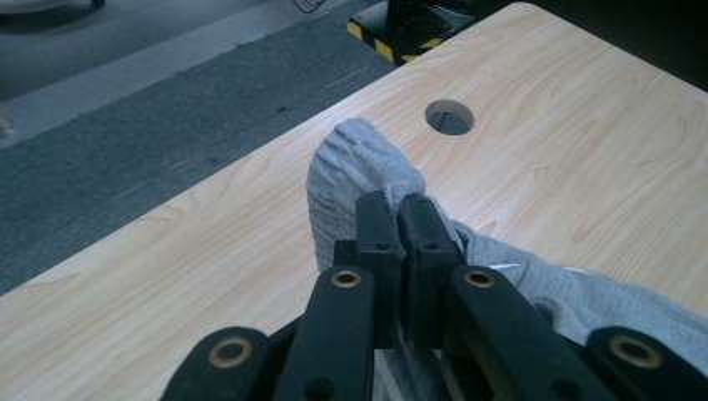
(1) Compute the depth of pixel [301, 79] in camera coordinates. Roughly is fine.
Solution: About 125 cm.
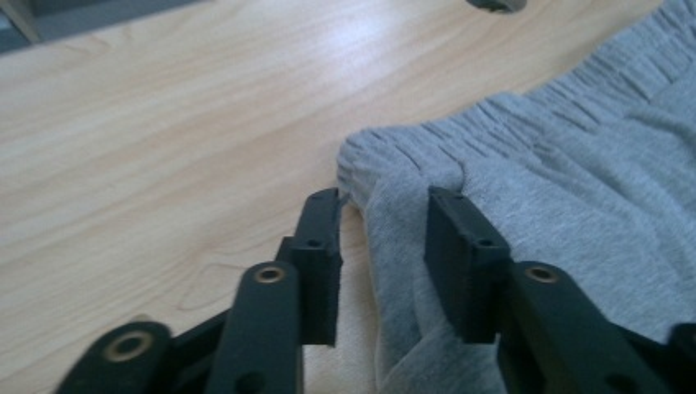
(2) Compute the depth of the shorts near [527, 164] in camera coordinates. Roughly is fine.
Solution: About 15 cm.
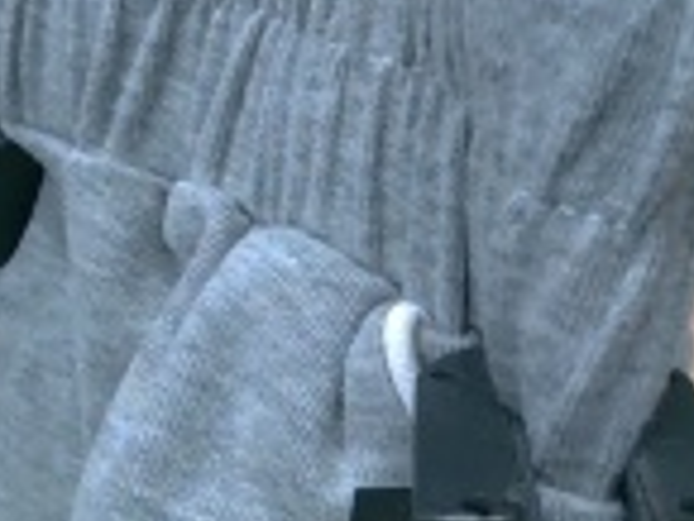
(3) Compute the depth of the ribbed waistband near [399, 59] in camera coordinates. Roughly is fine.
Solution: About 12 cm.
